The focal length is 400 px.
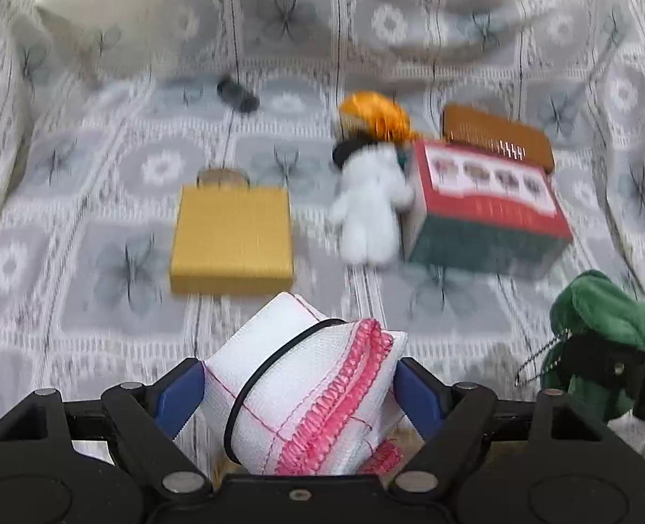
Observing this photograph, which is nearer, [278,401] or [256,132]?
[278,401]

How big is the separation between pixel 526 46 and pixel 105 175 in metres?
0.524

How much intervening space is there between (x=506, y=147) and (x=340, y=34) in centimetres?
24.1

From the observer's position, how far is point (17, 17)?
28.4 cm

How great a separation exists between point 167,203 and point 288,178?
11.8cm

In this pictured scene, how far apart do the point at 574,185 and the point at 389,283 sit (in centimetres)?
31.6

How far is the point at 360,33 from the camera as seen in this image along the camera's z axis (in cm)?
40.6

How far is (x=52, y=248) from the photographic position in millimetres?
280

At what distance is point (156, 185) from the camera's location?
0.350 metres

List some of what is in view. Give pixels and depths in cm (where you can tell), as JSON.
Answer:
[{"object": "flat mustard-yellow box", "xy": [232, 241], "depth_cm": 27.7}, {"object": "orange satin pouch", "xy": [375, 116], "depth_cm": 38.1}, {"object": "small dark cylinder", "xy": [237, 95], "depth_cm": 43.2}, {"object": "black elastic band", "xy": [255, 379]}, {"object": "dark cap", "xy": [350, 148], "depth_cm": 37.0}]

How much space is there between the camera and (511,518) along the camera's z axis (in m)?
0.046

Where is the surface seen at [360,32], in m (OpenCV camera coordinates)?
(0.047, -0.267, 0.405)

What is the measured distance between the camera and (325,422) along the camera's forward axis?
112mm

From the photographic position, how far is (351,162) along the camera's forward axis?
343mm

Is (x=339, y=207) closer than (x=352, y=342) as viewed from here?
No

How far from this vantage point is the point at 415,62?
44.2 centimetres

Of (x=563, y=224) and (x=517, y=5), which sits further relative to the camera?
(x=517, y=5)

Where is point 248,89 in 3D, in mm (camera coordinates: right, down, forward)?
(-93, -223, 471)
